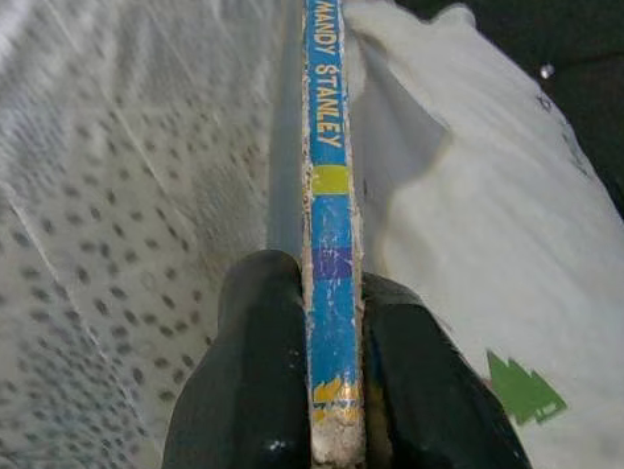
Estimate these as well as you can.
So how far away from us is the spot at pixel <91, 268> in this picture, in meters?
0.246 m
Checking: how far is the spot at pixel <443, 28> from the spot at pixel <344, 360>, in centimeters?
56.9 cm
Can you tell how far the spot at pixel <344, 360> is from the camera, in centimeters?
6.9 cm
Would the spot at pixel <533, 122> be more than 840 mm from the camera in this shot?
no
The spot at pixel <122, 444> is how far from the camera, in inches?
8.5 in
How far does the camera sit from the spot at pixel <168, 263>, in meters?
0.285 m
